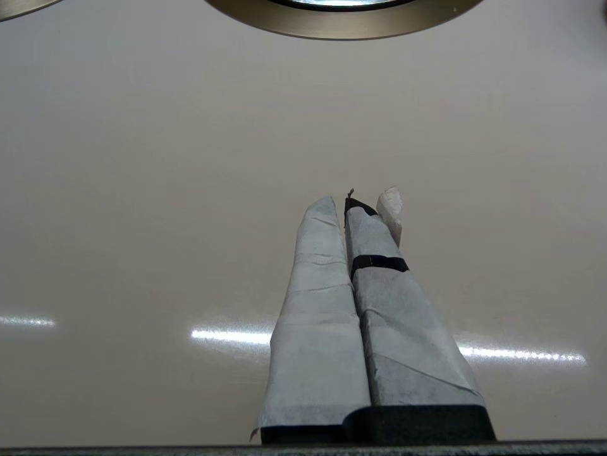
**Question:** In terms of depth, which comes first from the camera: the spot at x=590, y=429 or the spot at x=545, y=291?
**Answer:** spot at x=590, y=429

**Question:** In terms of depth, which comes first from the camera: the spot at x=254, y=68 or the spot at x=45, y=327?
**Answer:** spot at x=45, y=327

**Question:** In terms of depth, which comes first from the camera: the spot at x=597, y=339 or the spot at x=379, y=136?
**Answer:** spot at x=597, y=339

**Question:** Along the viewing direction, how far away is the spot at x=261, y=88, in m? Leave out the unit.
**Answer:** 0.303

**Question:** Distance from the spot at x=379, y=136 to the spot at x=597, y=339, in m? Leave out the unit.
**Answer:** 0.171

